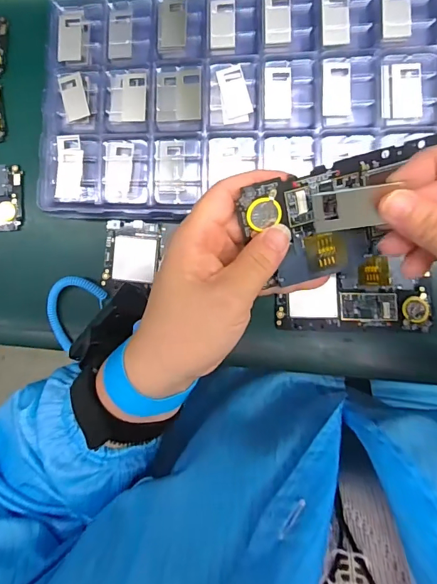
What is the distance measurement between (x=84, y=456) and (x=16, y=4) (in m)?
0.423

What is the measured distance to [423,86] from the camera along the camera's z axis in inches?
12.49

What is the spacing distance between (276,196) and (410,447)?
0.526 ft

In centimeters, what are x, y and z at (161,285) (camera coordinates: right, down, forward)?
(-3.2, -0.6, 22.6)

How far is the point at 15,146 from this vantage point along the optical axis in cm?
38.0

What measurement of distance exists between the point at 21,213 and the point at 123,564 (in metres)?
0.303

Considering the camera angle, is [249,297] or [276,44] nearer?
[249,297]

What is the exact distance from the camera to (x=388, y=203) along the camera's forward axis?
0.670 feet

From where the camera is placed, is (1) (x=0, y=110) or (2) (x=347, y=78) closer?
(2) (x=347, y=78)

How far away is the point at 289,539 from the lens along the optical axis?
218 millimetres

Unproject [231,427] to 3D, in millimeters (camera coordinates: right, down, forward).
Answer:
(7, 85, 302)

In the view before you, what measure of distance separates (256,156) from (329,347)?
176mm

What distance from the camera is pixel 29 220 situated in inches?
15.53

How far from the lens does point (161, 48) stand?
1.067ft

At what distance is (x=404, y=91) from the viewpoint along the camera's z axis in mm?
318

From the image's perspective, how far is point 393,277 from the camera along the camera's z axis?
364 millimetres

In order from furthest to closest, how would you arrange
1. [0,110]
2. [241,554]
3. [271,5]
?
[0,110] → [271,5] → [241,554]

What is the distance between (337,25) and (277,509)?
13.38 inches

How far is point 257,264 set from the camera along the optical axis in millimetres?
224

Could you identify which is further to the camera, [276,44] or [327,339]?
[327,339]

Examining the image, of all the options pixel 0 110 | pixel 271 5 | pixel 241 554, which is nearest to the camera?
pixel 241 554

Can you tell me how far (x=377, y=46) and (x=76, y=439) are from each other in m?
0.363

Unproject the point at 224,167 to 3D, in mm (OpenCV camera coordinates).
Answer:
(5, -108, 336)
